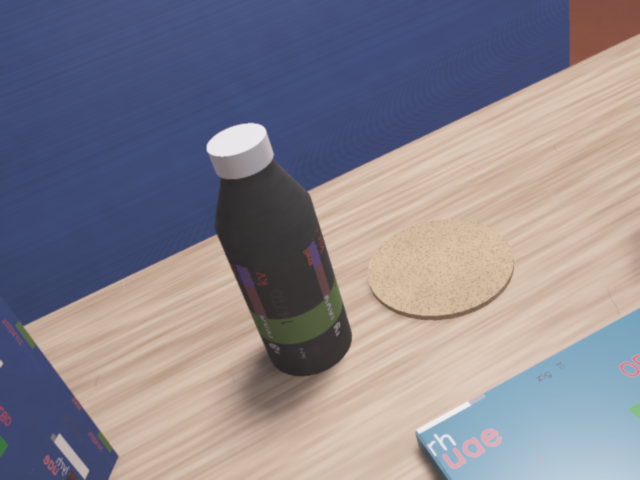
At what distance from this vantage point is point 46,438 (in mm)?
311

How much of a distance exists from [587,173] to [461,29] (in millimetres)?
362

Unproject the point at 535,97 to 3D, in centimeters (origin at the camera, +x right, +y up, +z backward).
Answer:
(18.9, 12.5, -56.7)

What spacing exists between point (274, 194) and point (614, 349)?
188mm

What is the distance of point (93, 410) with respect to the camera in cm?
39.9

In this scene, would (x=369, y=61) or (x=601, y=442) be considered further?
(x=369, y=61)

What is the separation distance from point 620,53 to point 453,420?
43.3cm

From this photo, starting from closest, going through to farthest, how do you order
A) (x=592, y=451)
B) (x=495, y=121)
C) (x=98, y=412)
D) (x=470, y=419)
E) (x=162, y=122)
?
(x=592, y=451) < (x=470, y=419) < (x=98, y=412) < (x=495, y=121) < (x=162, y=122)

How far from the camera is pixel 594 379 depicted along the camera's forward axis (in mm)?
316

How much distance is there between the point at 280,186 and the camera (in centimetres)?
32.0

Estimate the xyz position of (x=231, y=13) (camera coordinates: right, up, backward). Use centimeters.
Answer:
(-8.8, 22.5, -64.1)

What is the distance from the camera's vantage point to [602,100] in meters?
0.54

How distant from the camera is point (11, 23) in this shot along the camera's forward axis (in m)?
0.56

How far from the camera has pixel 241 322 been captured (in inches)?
16.92

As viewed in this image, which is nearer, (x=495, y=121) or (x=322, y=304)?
(x=322, y=304)

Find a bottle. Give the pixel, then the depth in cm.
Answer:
(278, 254), 32.5 cm

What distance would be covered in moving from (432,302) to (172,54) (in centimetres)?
39.0

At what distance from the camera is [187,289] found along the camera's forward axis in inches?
18.59
